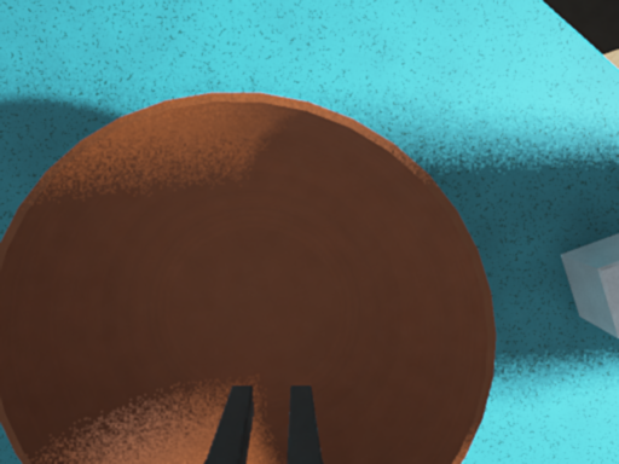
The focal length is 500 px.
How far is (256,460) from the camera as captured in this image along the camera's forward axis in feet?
0.72

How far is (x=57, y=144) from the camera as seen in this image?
0.22 m

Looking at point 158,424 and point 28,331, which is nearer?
point 28,331

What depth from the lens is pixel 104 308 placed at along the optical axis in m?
0.21

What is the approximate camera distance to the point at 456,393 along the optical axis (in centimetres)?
18.9

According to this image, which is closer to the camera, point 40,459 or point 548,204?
point 40,459

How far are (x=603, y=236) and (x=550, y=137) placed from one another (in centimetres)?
5.2

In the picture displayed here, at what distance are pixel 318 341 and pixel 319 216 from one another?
0.190 feet

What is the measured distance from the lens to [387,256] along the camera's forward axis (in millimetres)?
207

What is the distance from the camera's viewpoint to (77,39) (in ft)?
0.69

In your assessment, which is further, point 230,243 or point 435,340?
point 230,243

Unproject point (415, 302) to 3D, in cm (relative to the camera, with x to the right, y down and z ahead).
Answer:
(4.4, 2.9, 20.5)

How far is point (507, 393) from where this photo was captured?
235 mm

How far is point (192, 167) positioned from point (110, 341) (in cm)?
8.5

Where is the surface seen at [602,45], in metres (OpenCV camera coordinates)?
(0.475, -0.303, 0.803)

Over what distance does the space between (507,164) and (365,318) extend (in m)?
0.09

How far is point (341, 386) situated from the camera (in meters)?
0.23
